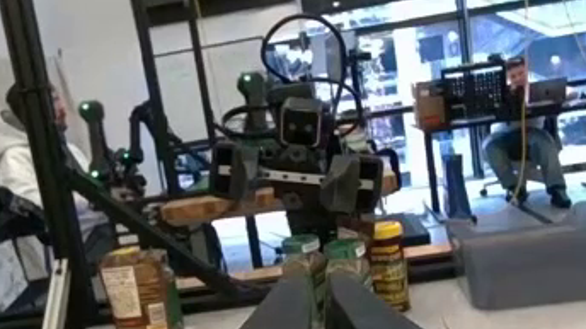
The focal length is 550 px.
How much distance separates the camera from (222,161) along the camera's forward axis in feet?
1.989

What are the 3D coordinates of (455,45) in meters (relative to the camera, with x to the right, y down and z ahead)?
(1.347, -0.983, 4.759)

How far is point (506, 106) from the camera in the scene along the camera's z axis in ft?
14.898

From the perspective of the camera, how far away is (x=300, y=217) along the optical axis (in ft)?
2.071

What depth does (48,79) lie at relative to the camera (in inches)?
30.19

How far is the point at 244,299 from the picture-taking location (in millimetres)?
778

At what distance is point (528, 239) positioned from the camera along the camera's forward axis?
0.593 metres

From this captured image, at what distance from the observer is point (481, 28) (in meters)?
4.727

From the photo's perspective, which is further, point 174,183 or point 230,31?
point 230,31

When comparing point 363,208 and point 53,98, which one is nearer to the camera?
point 363,208

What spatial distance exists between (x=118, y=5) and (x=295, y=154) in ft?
12.420

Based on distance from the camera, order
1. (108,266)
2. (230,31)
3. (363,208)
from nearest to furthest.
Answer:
1. (363,208)
2. (108,266)
3. (230,31)

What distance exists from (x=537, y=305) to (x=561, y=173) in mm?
4470

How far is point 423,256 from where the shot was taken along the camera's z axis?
83.5 cm

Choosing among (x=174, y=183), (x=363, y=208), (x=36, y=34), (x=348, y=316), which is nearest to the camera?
(x=348, y=316)

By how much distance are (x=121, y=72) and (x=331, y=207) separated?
377.9cm

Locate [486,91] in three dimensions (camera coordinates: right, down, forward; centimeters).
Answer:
(153.1, -57.4, 452.6)

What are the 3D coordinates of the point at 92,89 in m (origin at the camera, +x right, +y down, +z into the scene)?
(-1.480, -0.547, 4.090)

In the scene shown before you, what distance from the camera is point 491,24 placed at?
472.0 centimetres

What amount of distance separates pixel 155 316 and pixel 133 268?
6.5cm

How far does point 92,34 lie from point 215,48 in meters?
1.422

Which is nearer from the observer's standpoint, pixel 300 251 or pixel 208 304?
pixel 300 251

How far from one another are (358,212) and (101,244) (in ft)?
1.432
